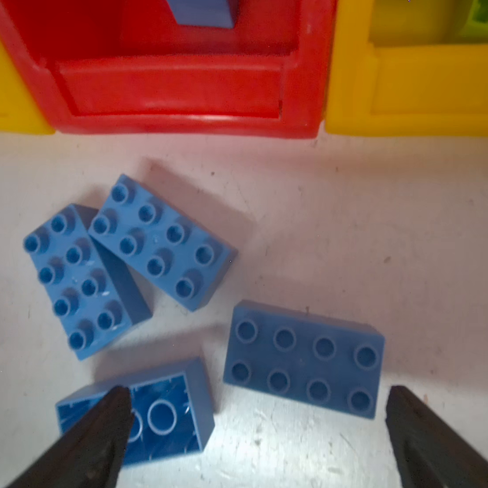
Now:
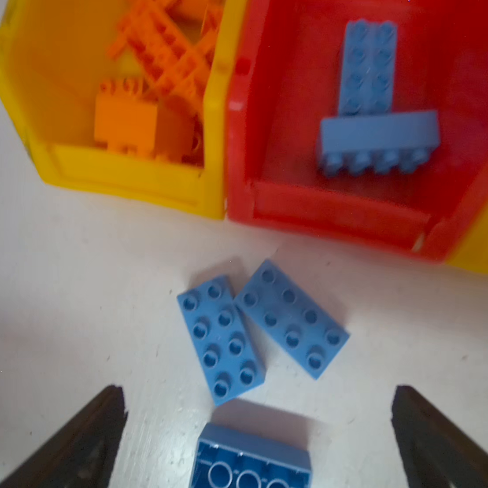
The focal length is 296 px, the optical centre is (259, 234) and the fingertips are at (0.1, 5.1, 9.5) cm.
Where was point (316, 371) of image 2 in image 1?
[187, 299]
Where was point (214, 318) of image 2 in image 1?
[64, 257]
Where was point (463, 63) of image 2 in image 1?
out of view
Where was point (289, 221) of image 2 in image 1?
[121, 113]
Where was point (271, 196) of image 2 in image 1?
[81, 80]
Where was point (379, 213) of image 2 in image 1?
[218, 73]
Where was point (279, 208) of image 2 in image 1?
[100, 97]
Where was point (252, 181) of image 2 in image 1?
[50, 62]
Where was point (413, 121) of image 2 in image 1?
out of view
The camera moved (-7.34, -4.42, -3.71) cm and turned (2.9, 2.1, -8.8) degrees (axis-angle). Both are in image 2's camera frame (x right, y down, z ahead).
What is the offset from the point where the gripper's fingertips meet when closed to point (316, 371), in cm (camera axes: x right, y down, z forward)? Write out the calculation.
Match in image 1: (187, 299)
Lens distortion: small
Without the rotation = (187, 299) rotated by (-2.9, -2.1, 8.8) degrees = (164, 303)
Disparity in x = 164 − 316 = -152 px
Pixels from centre = 164 − 259 = -95 px
Depth = (focal length × move right − pixels from centre × move ahead) / disparity = (296 × (-7.34) − (-95) × (-3.71)) / (-152) = (-2172.64 − 352.45) / (-152) = -2525.09 / (-152) = 16.6 cm
Right of the camera ≈ 3.2 cm
Down from the camera ≈ 7.2 cm
From the fingertips = (right, down, depth) − fingertips = (3.2, 7.2, 16.6) − (0.1, 5.1, 9.5) = (3.1, 2.1, 7.1) cm
Would the fingertips close on that exact spot? no
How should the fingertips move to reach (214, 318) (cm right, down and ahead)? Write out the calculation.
Match in image 1: (64, 257)
Lens distortion: small
Without the rotation = (64, 257) rotated by (-2.9, -2.1, 8.8) degrees = (45, 241)
Disparity in x = 45 − 214 = -169 px
Pixels from centre = 45 − 259 = -214 px
Depth = (focal length × move right − pixels from centre × move ahead) / disparity = (296 × (-7.34) − (-214) × (-3.71)) / (-169) = (-2172.64 − 793.94) / (-169) = -2966.58 / (-169) = 17.6 cm
Right of the camera ≈ -2.6 cm
Down from the camera ≈ 4.6 cm
From the fingertips = (right, down, depth) − fingertips = (-2.6, 4.6, 17.6) − (0.1, 5.1, 9.5) = (-2.7, -0.5, 8.1) cm
Would the fingertips close on that exact spot? no
